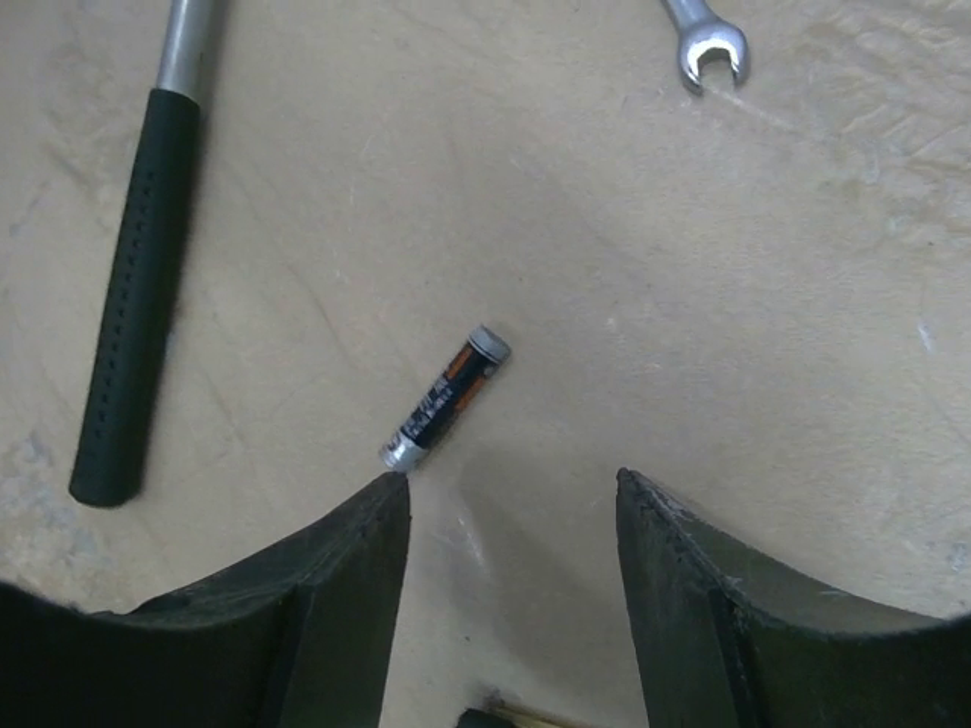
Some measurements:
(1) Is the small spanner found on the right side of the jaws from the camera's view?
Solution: yes
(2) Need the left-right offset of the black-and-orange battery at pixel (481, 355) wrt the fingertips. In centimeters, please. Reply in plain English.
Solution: 0.7 cm to the left to line up with the black-and-orange battery.
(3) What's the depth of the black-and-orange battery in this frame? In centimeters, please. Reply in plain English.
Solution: Around 16.2 cm.
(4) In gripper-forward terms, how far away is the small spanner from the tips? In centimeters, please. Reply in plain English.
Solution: 7.8 cm from the fingertips.
